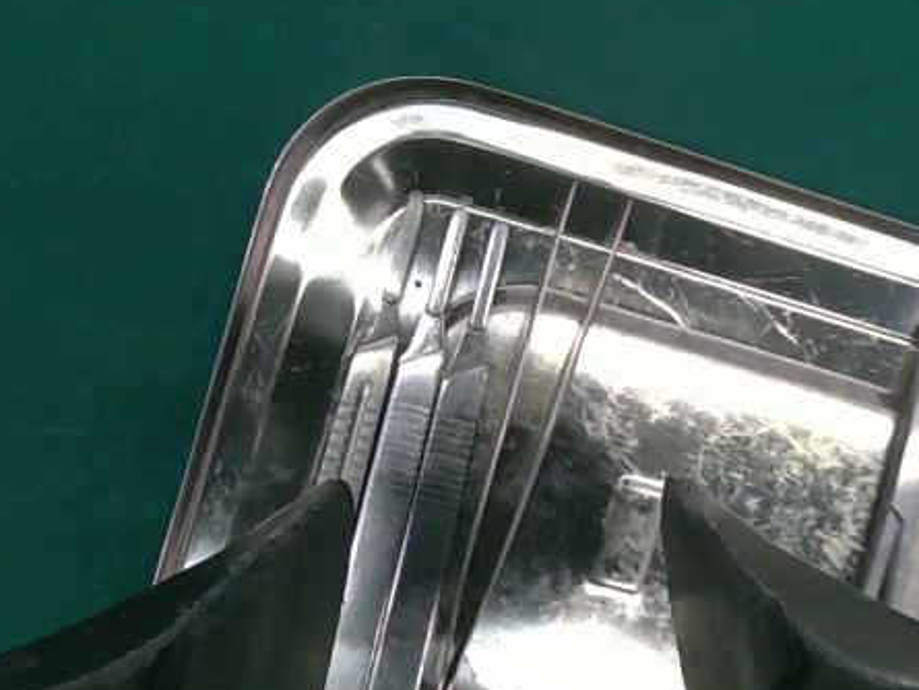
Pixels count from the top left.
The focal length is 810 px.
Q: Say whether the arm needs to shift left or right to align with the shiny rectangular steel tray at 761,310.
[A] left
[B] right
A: [B]
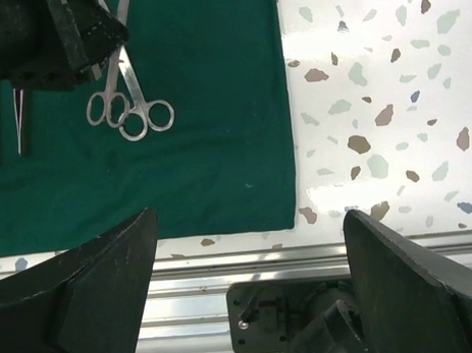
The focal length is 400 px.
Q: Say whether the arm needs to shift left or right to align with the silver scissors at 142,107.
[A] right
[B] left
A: [B]
